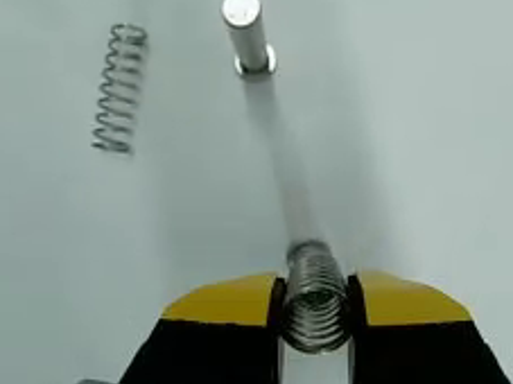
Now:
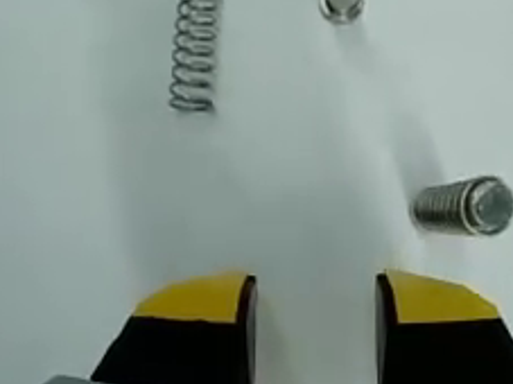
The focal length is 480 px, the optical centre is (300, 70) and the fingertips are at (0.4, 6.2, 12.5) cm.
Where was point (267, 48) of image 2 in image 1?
[183, 100]
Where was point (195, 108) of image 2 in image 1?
[115, 150]
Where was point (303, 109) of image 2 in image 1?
[210, 158]
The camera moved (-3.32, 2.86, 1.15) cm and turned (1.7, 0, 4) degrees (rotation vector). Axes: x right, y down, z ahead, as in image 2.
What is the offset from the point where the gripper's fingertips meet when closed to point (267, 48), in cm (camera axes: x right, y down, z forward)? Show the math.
Same point in image 1: (183, 100)
Lens distortion: small
With the camera's turn undone = (183, 100) rotated by (-1.7, 0, -4) degrees = (186, 122)
Disparity in x = 186 - 267 = -81 px
Pixels from centre = 186 - 300 = -114 px
Depth = (focal length * move right - pixels from centre * move ahead) / disparity = (480 * (-3.32) - (-114) * 1.15) / (-81) = (-1593.6 - (-131.1)) / (-81) = -1462.5 / (-81) = 18.1 cm
Right of the camera = (x - centre x) * depth / focal length = (267 - 300) * 18.1 / 480 = -1.2 cm
Down from the camera = (y - centre y) * depth / focal length = (48 - 70) * 18.1 / 480 = -0.8 cm
Offset = (right, down, depth) - fingertips = (-1.2, -0.8, 18.1) - (0.4, 6.2, 12.5) = (-1.6, -7.0, 5.6) cm
If I closed now, would that point be between the fingertips? no
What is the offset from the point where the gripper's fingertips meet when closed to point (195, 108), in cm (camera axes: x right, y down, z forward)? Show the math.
Same point in image 1: (115, 150)
Lens distortion: too large to triangulate
Depth by eye ≈ 16.6 cm
Right of the camera = (x - centre x) * depth / focal length = (195 - 300) * 16.6 / 480 = -3.6 cm
Down from the camera = (y - centre y) * depth / focal length = (108 - 70) * 16.6 / 480 = 1.3 cm
Offset = (right, down, depth) - fingertips = (-3.6, 1.3, 16.6) - (0.4, 6.2, 12.5) = (-4.0, -4.9, 4.1) cm
If I closed now, would that point be between the fingertips? no
